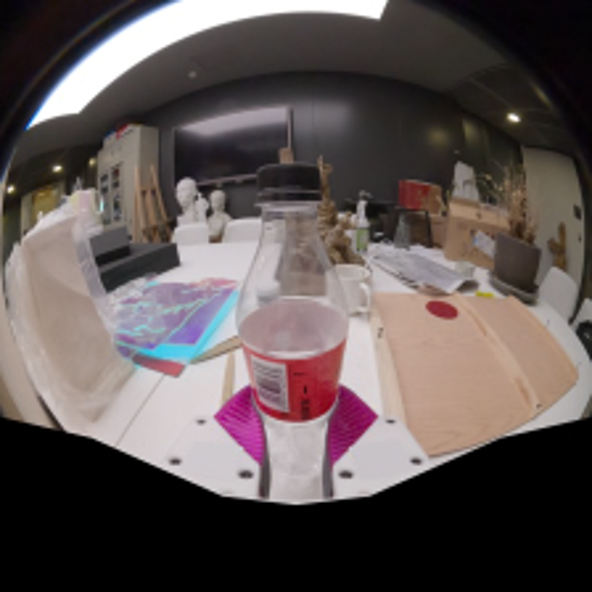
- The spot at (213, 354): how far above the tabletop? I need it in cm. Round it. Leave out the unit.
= 0
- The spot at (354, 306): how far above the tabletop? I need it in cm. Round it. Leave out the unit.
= 3
